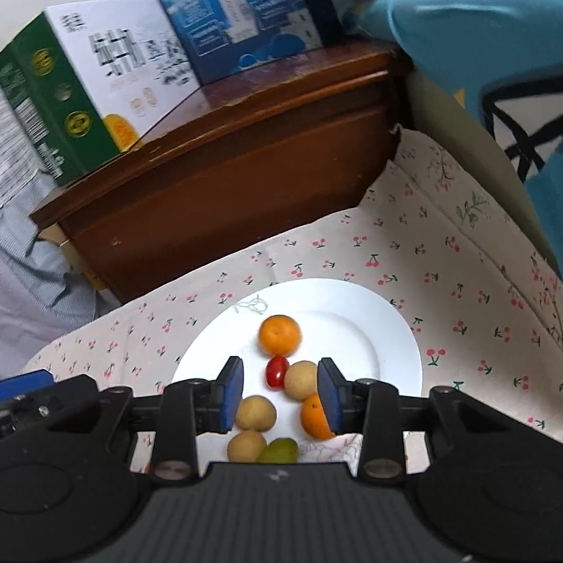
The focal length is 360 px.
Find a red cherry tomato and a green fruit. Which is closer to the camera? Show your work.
Red cherry tomato: at (276, 373), depth ≈ 26.2 cm
Green fruit: at (280, 450), depth ≈ 20.9 cm
Depths: 20.9 < 26.2
Answer: green fruit
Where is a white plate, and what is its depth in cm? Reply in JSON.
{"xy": [383, 338], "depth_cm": 25.8}
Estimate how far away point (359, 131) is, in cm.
34.9
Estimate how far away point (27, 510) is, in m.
0.038
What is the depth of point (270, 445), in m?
0.215
